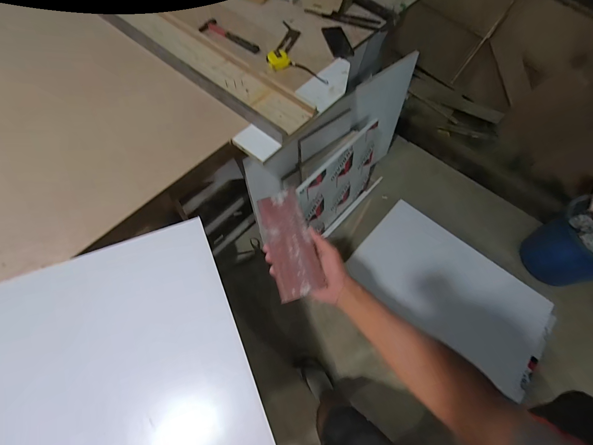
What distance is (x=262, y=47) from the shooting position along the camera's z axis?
1109 millimetres

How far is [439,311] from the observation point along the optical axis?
1521 mm

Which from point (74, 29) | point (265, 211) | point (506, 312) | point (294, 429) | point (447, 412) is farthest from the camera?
point (506, 312)

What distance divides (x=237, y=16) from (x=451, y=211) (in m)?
1.56

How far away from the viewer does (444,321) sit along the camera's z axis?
4.938 feet

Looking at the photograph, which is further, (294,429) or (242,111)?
(294,429)

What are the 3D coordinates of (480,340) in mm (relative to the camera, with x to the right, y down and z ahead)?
(908, 582, 1455)

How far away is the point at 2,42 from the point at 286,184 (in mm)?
1045

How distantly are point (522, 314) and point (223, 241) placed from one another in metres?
1.56

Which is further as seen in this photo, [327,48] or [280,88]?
[327,48]

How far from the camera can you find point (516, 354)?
1.41 meters

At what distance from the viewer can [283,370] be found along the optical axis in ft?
4.30

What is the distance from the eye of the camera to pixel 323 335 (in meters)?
1.46

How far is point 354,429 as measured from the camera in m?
0.62

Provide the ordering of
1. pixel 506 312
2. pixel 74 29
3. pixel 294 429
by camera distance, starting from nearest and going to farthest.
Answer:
pixel 74 29, pixel 294 429, pixel 506 312

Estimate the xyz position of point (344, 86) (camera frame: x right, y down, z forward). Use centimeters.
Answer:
(15.8, -44.4, 96.6)

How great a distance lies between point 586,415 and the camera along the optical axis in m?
0.24

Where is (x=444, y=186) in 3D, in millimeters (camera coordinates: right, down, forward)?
(923, -224, 1840)

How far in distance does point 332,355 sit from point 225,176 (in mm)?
988

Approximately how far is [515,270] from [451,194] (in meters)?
0.55

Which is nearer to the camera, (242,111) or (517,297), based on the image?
(242,111)

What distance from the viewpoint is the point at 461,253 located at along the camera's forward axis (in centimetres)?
158.9

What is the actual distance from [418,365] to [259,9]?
4.494 feet
